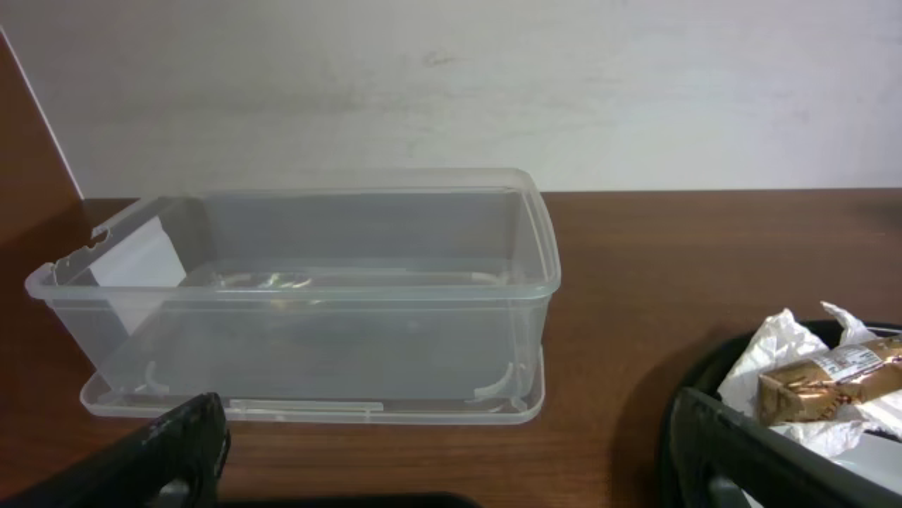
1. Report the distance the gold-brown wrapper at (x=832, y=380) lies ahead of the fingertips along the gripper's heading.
Estimated 14.1 centimetres.
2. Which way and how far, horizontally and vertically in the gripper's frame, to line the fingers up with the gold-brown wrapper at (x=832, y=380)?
Move 22.8 centimetres to the right and 11.4 centimetres down.
